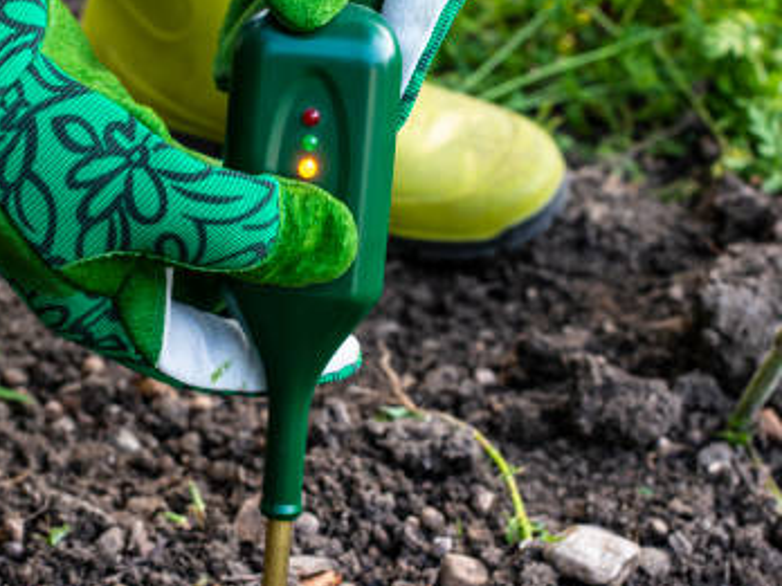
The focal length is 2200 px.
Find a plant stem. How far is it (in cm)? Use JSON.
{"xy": [479, 438], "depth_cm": 94.8}
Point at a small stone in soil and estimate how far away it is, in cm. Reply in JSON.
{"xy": [592, 555], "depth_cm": 87.4}
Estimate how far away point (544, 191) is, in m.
1.075
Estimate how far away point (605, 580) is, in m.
0.869
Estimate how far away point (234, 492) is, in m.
0.923
